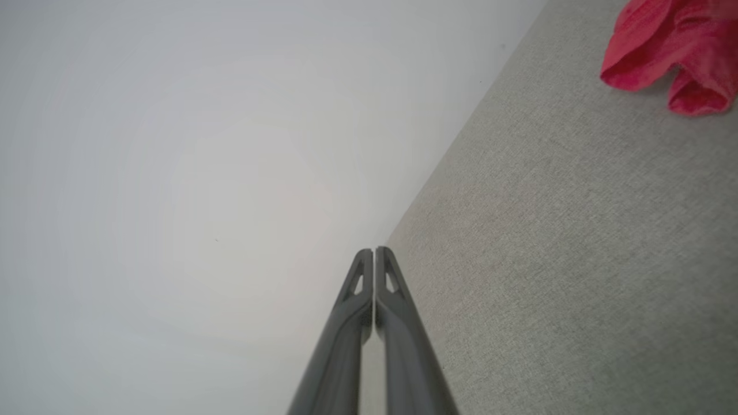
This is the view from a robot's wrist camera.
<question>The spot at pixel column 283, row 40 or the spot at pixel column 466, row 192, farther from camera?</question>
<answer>spot at pixel column 283, row 40</answer>
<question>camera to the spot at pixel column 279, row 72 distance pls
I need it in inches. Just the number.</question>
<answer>20.2</answer>
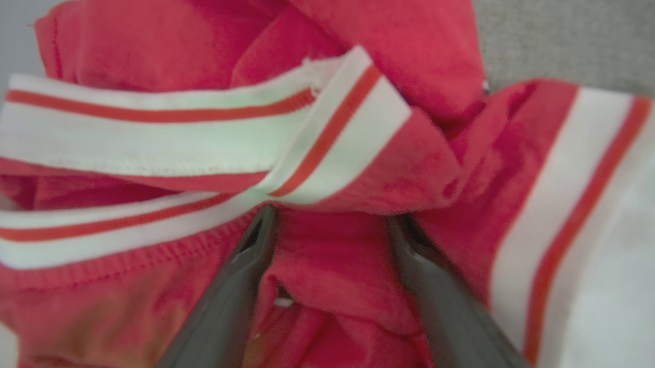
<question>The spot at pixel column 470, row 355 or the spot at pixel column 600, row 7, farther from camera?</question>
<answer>spot at pixel column 600, row 7</answer>
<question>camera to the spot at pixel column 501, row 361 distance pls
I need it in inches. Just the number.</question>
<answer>2.1</answer>
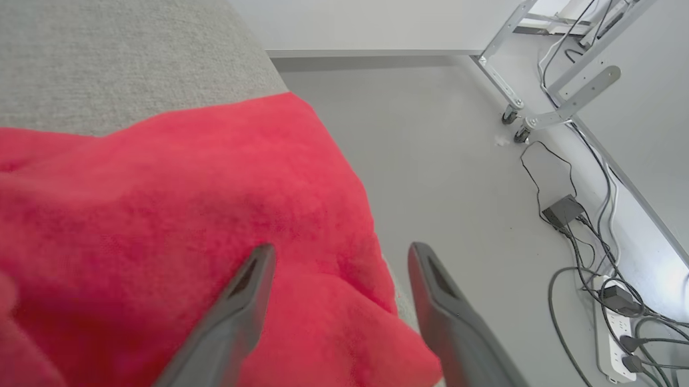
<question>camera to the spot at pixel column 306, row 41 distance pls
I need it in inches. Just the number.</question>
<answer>25.2</answer>
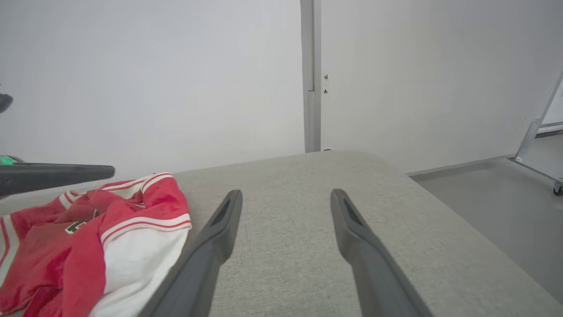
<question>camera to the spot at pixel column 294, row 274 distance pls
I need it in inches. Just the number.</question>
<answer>8.1</answer>
